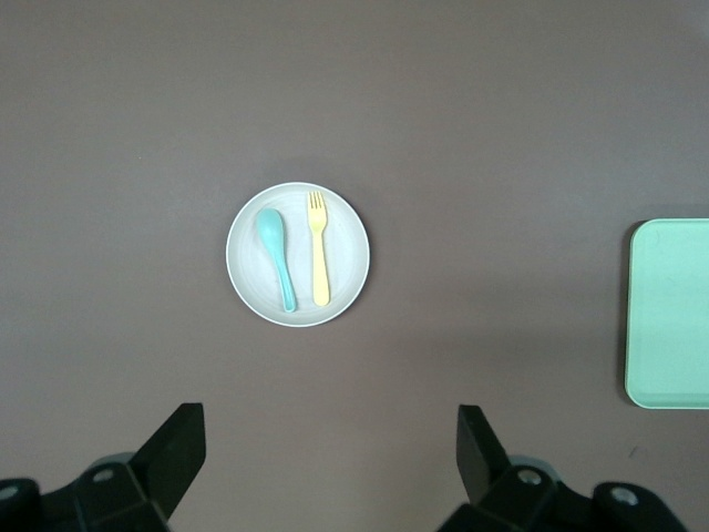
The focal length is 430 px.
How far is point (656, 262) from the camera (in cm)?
59.4
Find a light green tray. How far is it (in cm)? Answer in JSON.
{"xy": [668, 305], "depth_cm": 59.4}
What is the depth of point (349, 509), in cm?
62.6
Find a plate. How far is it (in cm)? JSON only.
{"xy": [252, 270], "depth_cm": 61.3}
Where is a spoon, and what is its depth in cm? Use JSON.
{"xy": [269, 222], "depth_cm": 59.9}
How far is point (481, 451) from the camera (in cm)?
11.9
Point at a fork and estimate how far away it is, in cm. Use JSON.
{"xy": [316, 204], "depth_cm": 60.0}
